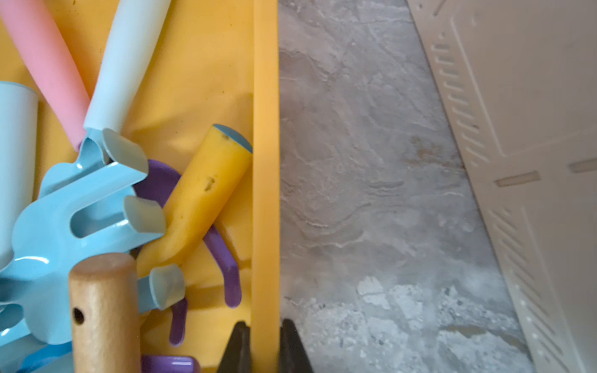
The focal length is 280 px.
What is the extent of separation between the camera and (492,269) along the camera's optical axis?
0.488 feet

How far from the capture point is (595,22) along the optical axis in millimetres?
83

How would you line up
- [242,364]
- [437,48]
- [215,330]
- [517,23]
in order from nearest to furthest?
[242,364] → [517,23] → [215,330] → [437,48]

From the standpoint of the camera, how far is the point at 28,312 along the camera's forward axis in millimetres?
104

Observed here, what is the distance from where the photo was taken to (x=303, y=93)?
160 millimetres

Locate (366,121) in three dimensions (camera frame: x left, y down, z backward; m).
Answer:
(-0.035, -0.033, -0.158)

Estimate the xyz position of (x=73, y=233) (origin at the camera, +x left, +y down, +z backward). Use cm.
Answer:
(9.1, 1.8, -10.5)

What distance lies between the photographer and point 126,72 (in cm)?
12.8

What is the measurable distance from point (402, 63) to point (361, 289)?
0.115 m

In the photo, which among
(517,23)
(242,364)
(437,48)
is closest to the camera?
(242,364)

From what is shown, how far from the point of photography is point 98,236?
0.337 ft

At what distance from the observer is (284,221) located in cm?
15.3

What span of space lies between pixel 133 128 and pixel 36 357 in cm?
10.3

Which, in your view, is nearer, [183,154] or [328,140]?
[183,154]

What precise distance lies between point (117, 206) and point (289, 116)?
0.096 meters

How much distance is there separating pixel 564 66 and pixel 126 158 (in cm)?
15.2

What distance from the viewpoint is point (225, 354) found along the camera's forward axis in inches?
3.07

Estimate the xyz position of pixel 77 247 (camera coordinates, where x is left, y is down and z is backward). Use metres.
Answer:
(0.088, 0.023, -0.104)

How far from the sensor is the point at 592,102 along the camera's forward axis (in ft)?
0.294

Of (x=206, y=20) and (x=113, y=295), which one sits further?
(x=206, y=20)

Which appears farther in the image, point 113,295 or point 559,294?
point 559,294

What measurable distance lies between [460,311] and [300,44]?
0.153 m

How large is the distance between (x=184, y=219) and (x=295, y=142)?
0.072m
